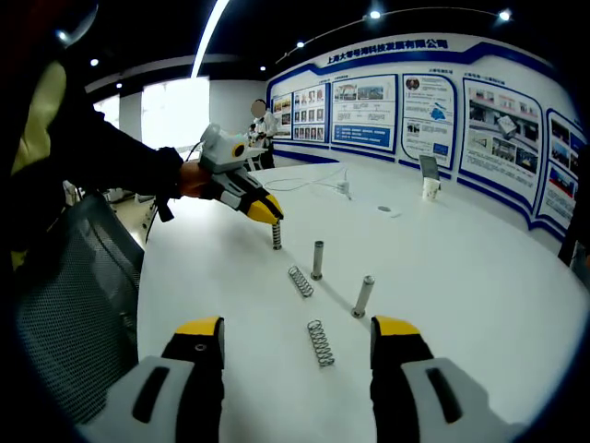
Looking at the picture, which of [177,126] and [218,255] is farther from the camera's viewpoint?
[177,126]

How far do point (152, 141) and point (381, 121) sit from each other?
4.454 metres

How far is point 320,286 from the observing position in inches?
10.02

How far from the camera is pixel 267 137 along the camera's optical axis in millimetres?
2479

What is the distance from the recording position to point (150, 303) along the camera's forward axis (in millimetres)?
198

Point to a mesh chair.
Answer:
(64, 304)

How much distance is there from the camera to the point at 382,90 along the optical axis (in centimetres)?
179.3

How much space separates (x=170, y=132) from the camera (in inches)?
128.44

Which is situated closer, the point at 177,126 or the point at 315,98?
the point at 315,98

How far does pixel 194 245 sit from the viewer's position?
1.095 ft

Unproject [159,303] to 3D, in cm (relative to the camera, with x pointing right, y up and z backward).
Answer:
(-19.2, -10.3, -20.3)

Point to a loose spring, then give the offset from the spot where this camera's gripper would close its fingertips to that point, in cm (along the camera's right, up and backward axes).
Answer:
(321, 341), offset (1.9, -5.2, -4.6)

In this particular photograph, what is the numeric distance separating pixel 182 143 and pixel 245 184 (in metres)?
4.473

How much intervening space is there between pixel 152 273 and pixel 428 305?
42.6cm

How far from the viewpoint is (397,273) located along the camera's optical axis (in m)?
0.274

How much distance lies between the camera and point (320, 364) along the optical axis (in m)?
0.151

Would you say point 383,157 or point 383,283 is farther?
point 383,157

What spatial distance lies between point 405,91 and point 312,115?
1818 mm

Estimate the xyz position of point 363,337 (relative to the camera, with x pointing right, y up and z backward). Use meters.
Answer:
(0.071, -0.119, -0.180)
